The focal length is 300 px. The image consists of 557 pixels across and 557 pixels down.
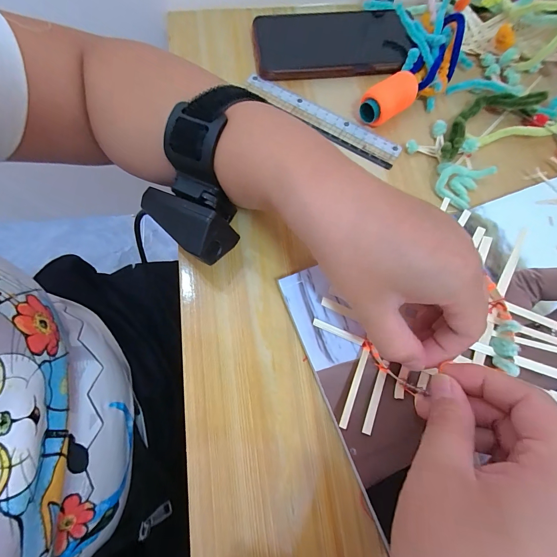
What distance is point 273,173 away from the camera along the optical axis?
0.497ft

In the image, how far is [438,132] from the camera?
0.890 ft

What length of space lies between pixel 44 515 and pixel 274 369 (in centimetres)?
15.8

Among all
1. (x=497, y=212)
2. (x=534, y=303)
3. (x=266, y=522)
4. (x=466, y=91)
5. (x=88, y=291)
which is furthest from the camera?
(x=88, y=291)

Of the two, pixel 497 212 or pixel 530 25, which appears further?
pixel 530 25

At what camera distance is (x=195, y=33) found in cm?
31.1

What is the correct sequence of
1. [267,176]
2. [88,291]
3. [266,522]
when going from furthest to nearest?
1. [88,291]
2. [266,522]
3. [267,176]

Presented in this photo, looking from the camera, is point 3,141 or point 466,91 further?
point 466,91

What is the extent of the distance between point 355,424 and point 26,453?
0.190 metres

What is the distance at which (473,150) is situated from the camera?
0.857ft

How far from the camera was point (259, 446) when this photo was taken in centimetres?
19.1

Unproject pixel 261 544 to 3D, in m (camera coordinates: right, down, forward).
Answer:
(-0.010, 0.157, 0.175)

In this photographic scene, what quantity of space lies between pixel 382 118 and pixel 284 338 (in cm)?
21.1

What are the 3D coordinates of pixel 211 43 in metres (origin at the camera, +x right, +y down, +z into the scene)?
(-0.070, -0.246, 0.311)

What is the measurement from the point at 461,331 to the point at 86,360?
28.2 cm

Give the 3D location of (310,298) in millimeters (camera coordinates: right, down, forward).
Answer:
(23, 15, 213)

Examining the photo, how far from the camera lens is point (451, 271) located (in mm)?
139

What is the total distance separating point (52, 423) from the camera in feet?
0.634

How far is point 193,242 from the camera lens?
186 mm

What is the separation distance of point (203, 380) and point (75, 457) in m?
0.120

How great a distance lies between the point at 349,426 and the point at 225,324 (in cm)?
10.6

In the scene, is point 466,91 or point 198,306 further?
point 466,91

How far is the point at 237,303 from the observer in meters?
0.218
